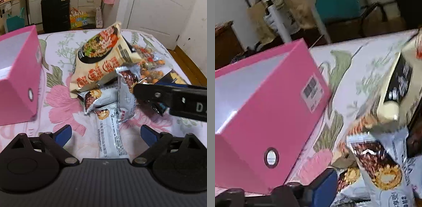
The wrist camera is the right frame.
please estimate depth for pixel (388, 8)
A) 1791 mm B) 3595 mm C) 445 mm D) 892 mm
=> A
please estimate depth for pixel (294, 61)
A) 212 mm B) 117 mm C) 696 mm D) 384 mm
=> D
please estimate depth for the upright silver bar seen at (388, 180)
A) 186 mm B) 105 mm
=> A
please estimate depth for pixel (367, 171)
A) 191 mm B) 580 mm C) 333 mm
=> A
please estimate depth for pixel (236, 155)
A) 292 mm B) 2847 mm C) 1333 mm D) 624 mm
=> A
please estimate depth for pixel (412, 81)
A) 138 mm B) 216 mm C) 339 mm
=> B
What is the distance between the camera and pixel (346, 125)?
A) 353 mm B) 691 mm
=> A
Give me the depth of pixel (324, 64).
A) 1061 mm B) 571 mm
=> B
